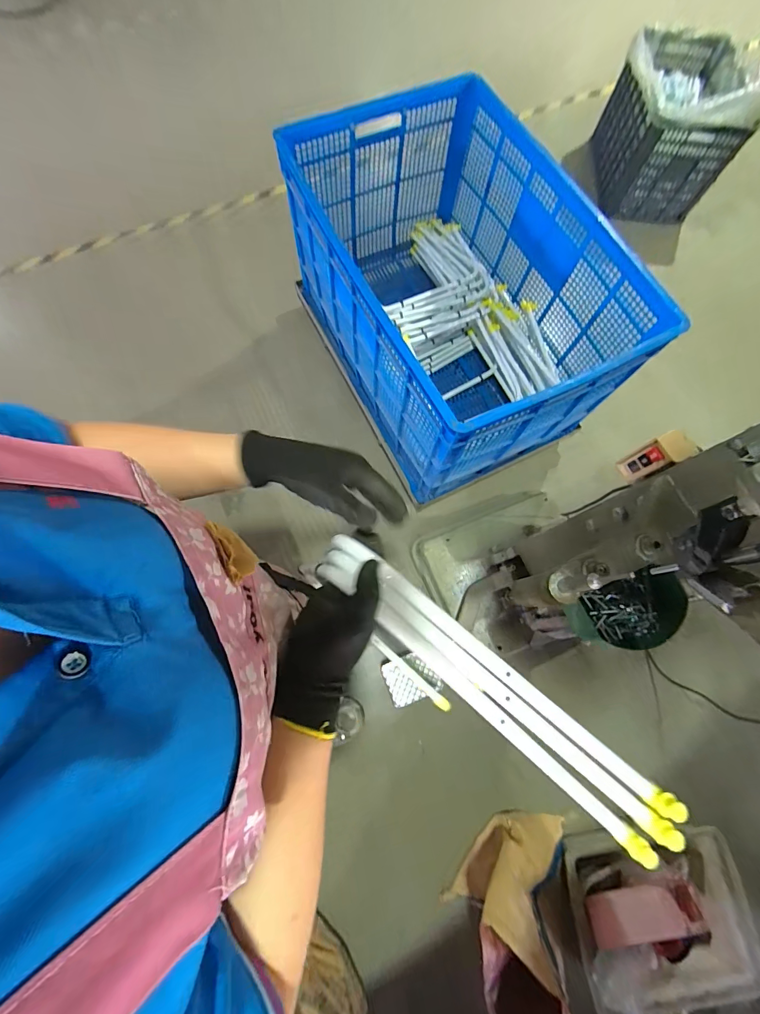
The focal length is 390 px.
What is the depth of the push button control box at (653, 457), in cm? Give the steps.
Edges: (620, 472), (690, 439)
True size ~ 12.7 cm
Apparent size = sqrt((690 - 620)**2 + (472 - 439)**2) = 77 px
Depth = focal length * true size / apparent size = 390 * 12.7 / 77 = 64.3 cm
